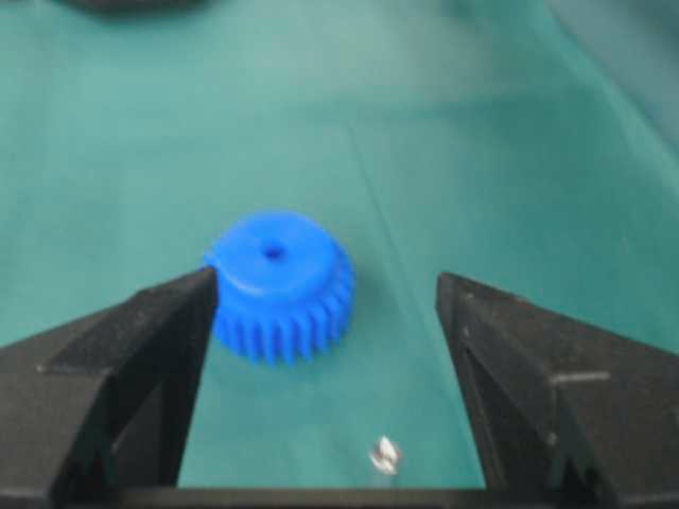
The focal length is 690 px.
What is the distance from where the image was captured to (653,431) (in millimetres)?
83

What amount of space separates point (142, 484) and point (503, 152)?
0.411 m

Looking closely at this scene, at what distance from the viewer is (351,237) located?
0.418 m

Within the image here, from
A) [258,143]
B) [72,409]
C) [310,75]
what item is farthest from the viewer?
[310,75]

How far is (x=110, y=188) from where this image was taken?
44.9 centimetres

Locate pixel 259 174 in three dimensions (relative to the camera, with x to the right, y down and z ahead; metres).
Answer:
(-0.051, -0.060, 0.460)

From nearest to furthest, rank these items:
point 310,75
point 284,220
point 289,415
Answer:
point 289,415
point 284,220
point 310,75

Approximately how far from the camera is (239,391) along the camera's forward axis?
33.9cm

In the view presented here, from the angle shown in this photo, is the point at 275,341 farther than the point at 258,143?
No

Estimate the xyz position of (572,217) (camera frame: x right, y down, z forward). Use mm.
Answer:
(149, -29, 432)

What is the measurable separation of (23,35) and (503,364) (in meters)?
0.589

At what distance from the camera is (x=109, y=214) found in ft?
1.411

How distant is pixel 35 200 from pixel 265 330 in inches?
7.93

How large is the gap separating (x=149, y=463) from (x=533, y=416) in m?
0.065

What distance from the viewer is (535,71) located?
1.816 ft

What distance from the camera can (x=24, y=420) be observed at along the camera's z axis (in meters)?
0.082

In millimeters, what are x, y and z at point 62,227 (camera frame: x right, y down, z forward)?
(-167, -23, 422)

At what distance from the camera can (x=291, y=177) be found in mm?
458

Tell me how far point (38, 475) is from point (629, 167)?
463mm

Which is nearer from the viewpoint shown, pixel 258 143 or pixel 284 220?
pixel 284 220

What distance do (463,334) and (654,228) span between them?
32.9 cm

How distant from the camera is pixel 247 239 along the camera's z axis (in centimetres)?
35.3

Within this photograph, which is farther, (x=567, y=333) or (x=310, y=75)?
(x=310, y=75)
